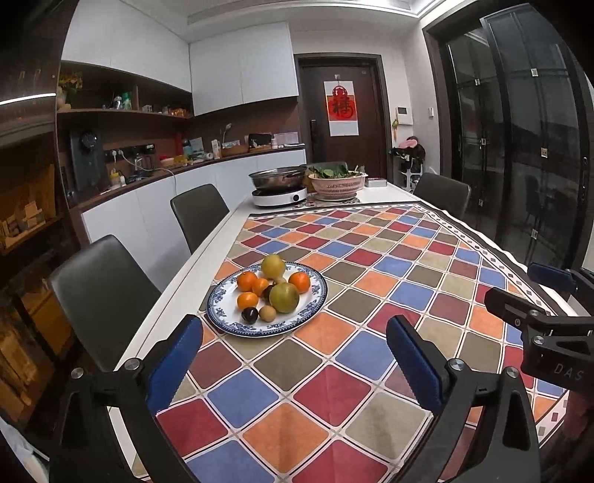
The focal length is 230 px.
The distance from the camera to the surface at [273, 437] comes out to 18.0 cm.
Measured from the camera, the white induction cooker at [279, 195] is 91.0 cm away.
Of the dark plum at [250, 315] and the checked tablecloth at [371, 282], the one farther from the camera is the checked tablecloth.
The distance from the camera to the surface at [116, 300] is 60.2 cm.
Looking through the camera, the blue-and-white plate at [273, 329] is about 31.8 cm away.
